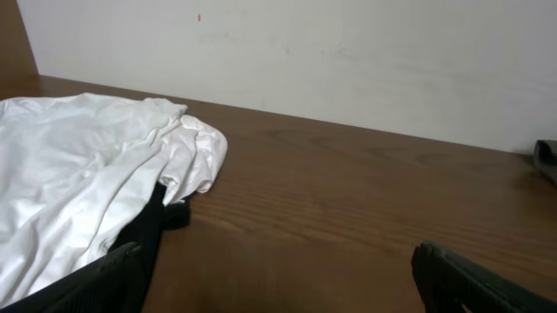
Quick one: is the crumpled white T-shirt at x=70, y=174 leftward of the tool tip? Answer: yes
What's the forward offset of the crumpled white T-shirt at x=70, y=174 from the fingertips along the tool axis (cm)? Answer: About 19.7 centimetres, forward only.
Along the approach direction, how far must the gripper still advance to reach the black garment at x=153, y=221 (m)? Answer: The black garment at x=153, y=221 is 0.160 metres ahead.
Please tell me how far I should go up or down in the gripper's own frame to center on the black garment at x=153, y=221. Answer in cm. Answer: The up/down move of the end effector in its own frame that lines it up with the black garment at x=153, y=221 is 11.4 centimetres down.
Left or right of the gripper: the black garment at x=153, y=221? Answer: left
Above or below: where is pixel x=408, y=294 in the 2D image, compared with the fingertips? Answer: Pixel x=408, y=294 appears below the fingertips in the 2D image.
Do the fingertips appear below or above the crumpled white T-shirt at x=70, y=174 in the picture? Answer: In the picture, the fingertips are below the crumpled white T-shirt at x=70, y=174.
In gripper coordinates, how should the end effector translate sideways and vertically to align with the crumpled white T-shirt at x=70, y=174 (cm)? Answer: Move the gripper 23.1 centimetres to the left and 8.0 centimetres down.
